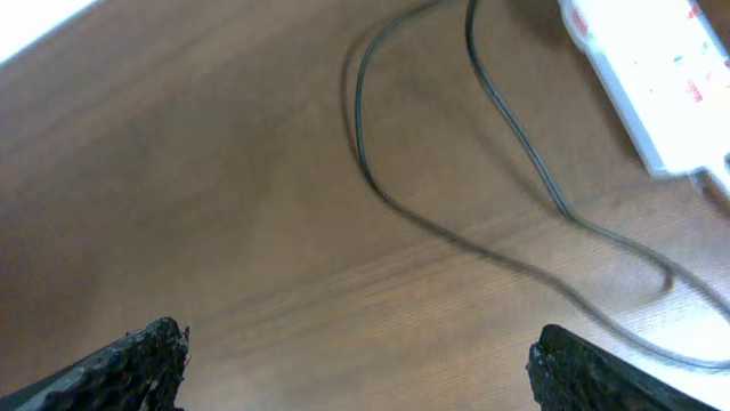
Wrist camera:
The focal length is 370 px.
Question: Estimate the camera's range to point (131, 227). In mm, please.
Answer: 381 mm.

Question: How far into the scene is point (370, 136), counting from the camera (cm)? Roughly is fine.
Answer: 33 cm.

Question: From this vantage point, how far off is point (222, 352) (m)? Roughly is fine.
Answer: 0.35 m.

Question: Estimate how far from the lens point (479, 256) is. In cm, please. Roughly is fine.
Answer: 30 cm.

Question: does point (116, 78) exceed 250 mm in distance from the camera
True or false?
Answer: True.

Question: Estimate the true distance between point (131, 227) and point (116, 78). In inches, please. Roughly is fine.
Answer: 7 in.

